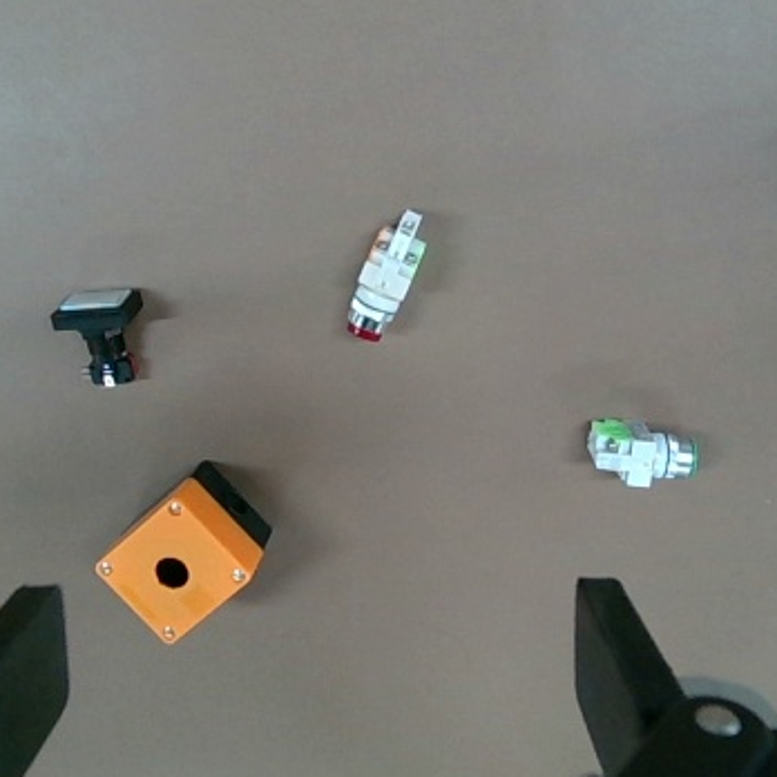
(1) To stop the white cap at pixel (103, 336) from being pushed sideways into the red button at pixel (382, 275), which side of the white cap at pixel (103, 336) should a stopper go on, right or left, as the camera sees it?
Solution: right
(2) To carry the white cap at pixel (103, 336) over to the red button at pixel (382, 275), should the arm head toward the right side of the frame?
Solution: yes
